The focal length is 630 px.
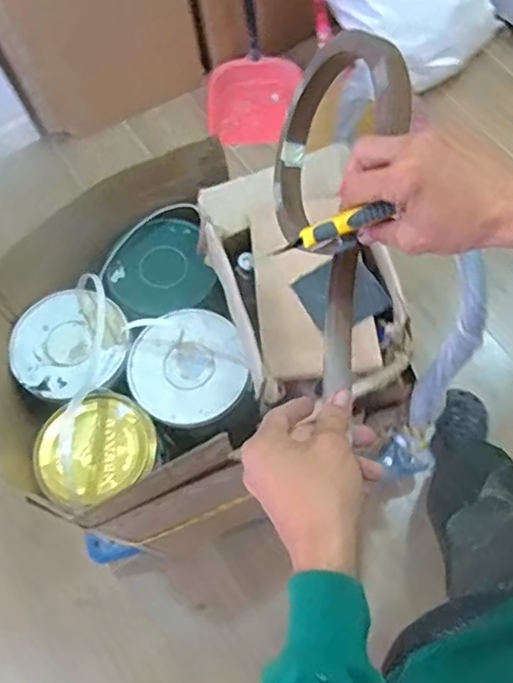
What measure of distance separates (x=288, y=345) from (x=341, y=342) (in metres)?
0.30

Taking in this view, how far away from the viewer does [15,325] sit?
3.176ft

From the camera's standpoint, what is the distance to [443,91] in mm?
1695

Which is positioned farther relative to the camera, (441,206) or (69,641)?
(69,641)

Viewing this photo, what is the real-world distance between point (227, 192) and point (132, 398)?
12.67 inches

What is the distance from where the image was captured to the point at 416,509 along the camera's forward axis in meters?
1.37

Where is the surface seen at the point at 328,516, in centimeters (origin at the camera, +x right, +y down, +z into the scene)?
(4.4, 10.5, 38.2)

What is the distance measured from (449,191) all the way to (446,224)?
23mm

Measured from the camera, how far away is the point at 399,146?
0.42 metres

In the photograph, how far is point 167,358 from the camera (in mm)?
911

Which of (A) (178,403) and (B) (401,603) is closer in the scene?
(A) (178,403)

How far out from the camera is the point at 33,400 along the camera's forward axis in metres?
0.96

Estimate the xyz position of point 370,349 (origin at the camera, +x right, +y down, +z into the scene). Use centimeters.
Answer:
(14.7, 1.1, 80.0)

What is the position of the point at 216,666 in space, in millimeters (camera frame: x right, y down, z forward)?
(-76, 653, 1289)

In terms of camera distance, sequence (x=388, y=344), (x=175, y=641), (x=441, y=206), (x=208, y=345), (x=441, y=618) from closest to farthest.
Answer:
(x=441, y=206), (x=441, y=618), (x=388, y=344), (x=208, y=345), (x=175, y=641)

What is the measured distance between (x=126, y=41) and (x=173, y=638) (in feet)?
4.73

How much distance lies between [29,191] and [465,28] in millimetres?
1249

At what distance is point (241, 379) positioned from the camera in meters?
0.90

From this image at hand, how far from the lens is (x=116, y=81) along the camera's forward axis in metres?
1.72

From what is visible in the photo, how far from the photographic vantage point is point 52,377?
36.30 inches

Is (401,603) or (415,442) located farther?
(401,603)

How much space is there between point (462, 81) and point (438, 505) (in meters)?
1.18

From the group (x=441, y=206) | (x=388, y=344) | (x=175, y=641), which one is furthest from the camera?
(x=175, y=641)
